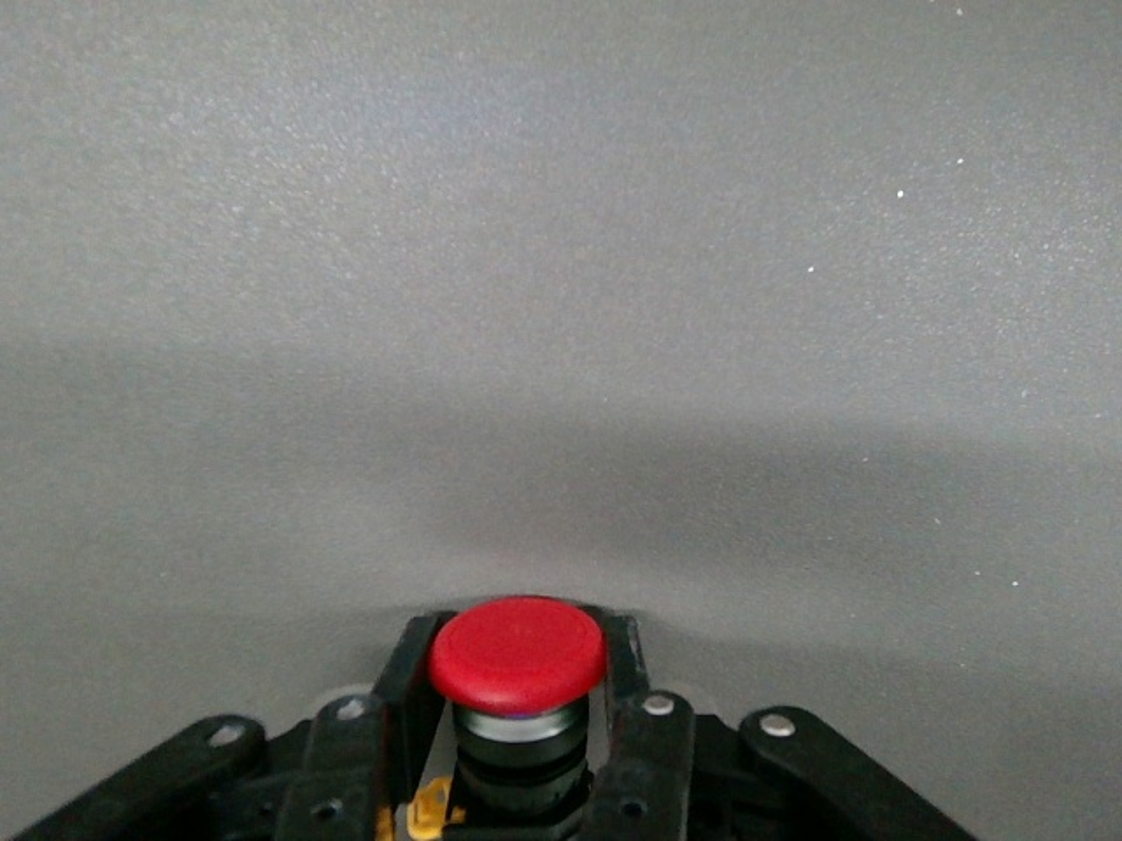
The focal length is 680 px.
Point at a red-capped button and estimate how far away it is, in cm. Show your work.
Location: (519, 652)
Endpoints: (430, 657), (605, 657)
Size in pixels = 605 − 430 = 175 px
Physical size ≈ 3.6 cm
Depth = focal length × physical size / size in pixels = 680 × 3.6 / 175 = 14.0 cm
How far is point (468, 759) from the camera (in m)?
0.139
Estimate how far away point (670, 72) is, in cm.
14.6
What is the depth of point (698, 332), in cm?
15.5
